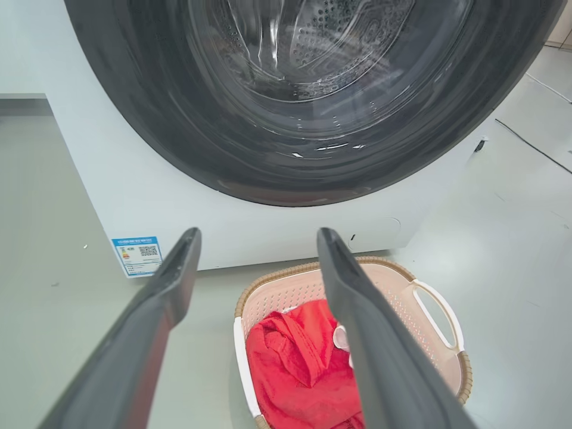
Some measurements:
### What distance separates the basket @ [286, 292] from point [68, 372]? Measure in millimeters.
362 mm

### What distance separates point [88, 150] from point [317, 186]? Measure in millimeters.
293 mm

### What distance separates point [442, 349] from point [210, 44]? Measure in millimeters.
480 mm

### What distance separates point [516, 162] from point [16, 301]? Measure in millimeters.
1580 mm

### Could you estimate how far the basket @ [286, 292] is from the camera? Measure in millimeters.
465 mm

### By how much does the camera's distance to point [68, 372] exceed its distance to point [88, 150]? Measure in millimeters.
75 mm

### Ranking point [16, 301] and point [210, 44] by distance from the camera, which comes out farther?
point [16, 301]

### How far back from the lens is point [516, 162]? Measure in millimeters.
1181 mm

